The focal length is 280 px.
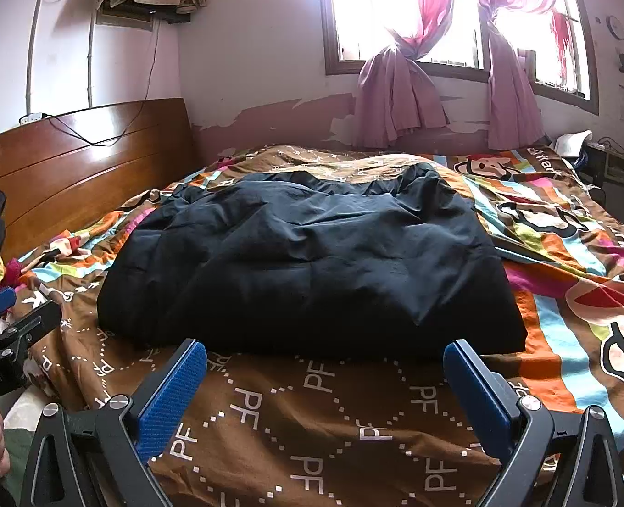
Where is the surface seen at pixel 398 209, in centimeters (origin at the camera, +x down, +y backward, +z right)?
(-5.2, -32.2, 10.3)

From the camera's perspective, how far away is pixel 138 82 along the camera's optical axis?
44.02 inches

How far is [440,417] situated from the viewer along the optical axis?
19.3cm

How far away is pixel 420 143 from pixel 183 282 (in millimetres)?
1398

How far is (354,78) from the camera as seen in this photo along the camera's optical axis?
1259 millimetres

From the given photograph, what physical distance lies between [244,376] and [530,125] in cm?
164.2

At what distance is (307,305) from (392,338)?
3.10 inches

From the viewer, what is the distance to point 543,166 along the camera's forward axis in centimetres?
93.7

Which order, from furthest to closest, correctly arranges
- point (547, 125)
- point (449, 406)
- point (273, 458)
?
point (547, 125) → point (449, 406) → point (273, 458)

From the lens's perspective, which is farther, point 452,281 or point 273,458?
point 452,281

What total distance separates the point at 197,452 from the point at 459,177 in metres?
0.776

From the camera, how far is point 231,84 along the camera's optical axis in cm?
139.6

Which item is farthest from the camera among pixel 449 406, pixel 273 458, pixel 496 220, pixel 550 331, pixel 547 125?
pixel 547 125

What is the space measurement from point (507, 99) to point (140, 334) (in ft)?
5.485

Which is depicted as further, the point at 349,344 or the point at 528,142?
the point at 528,142

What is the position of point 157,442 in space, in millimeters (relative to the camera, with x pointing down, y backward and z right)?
(60, -65, -51)

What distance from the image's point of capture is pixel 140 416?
0.062 m

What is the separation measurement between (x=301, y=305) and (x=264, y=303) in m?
0.034

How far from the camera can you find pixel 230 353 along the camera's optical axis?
0.850ft

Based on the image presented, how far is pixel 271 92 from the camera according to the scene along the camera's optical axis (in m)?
1.383

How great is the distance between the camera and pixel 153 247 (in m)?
0.308

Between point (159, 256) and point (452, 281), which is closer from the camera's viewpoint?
point (452, 281)

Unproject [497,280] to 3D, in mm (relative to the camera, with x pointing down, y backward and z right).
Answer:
(25, -226, 177)
